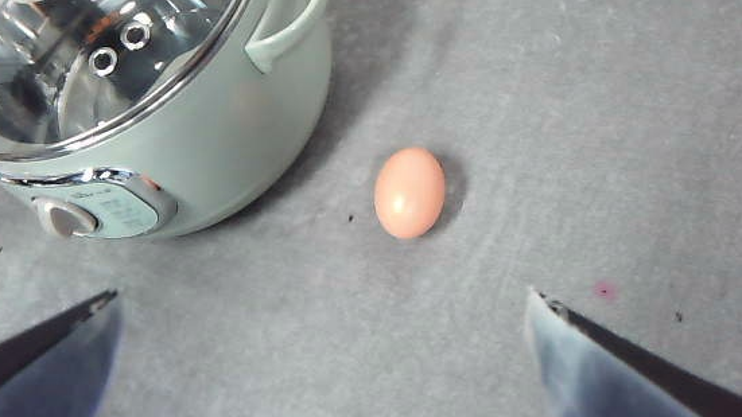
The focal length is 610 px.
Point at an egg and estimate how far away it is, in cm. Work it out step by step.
Pixel: (410, 193)
Edges: (409, 148), (409, 238)
Apparent size = 238 − 148 = 90 px
Real size ≈ 5.5 cm
Distance = focal length × real size / apparent size = 610 × 5.5 / 90 = 37.3 cm
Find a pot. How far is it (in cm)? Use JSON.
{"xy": [220, 137], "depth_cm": 34.9}
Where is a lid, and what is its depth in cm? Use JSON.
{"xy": [98, 18], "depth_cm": 44.7}
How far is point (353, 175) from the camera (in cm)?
41.5
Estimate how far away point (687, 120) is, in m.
0.355
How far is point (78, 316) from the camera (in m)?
0.110
